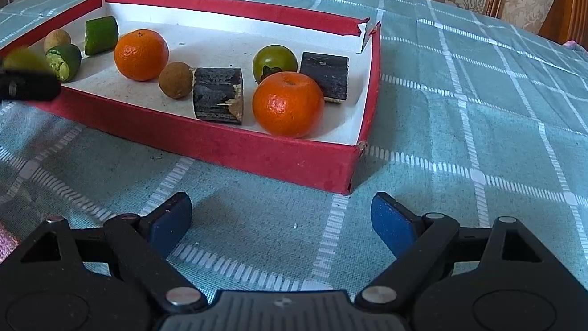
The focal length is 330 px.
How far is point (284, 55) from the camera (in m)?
0.235
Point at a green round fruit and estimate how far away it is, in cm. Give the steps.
Location: (275, 60)
Edges: (252, 68), (294, 54)
Size in pixels = sqrt((294 - 252)^2 + (68 - 54)^2) = 44 px
Real size: about 3.2 cm
Distance = focal length * real size / size in pixels = 330 * 3.2 / 44 = 24.0 cm
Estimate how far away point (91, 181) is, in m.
0.163
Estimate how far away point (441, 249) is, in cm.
7.1
